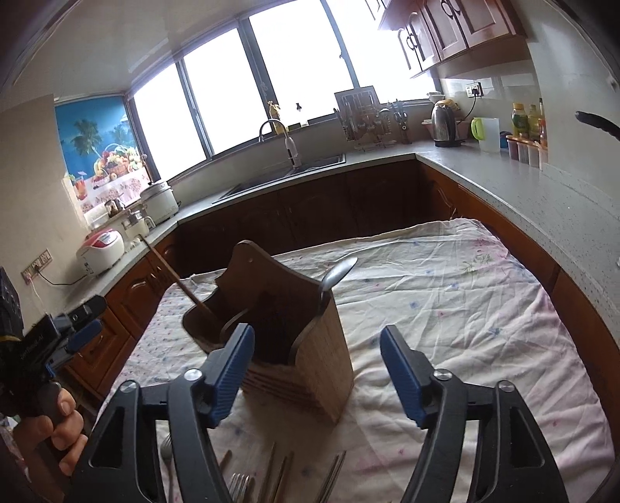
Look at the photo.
pixel 271,192 range from camera ... 117.6 cm
depth at pixel 306,258 ... 48.9 cm
pixel 198,213 depth estimate ... 126.6 cm
pixel 384,183 vs pixel 297,160 farther ... pixel 297,160
pixel 188,119 camera range ... 158.9 cm
distance camera to pixel 295,373 ... 15.8 cm
